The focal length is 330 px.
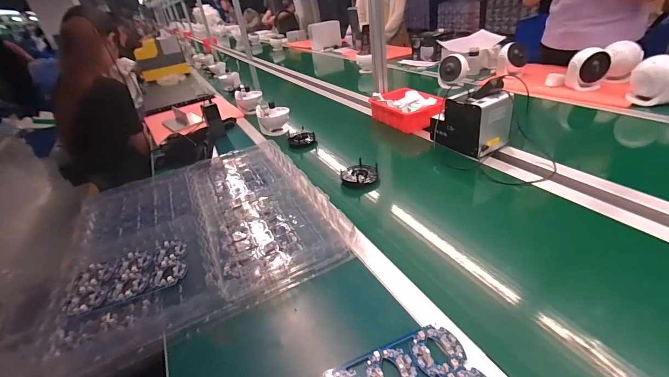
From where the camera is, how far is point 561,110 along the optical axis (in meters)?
1.267

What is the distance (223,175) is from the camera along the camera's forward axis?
0.961 m

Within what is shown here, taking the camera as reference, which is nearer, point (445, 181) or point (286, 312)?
point (286, 312)

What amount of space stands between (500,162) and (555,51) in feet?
3.221

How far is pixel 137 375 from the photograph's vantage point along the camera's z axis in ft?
3.017

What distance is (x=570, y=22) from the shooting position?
1.362 meters

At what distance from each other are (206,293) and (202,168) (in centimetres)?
56.0

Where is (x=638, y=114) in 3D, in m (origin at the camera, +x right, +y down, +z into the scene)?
(0.962, -0.235, 1.030)

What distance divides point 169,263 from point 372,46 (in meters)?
0.999

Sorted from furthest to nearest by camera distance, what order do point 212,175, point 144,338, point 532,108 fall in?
point 532,108 > point 212,175 > point 144,338

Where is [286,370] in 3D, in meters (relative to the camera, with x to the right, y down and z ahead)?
(-0.072, 0.274, 0.492)

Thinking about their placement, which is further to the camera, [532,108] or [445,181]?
[532,108]

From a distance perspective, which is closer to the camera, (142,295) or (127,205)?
(142,295)

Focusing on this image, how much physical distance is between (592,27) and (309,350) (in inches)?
63.53

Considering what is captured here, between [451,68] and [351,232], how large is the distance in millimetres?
1109

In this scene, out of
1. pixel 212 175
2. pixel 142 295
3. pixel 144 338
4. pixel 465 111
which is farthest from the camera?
pixel 212 175

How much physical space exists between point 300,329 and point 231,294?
0.420 feet

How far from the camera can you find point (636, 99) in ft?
3.380

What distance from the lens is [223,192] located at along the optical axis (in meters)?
0.867

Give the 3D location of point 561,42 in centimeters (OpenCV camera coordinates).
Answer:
(98.0, -63.0, 140.6)

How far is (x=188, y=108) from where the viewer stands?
65.73 inches

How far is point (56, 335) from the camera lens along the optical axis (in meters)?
0.518

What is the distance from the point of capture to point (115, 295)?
0.577 metres
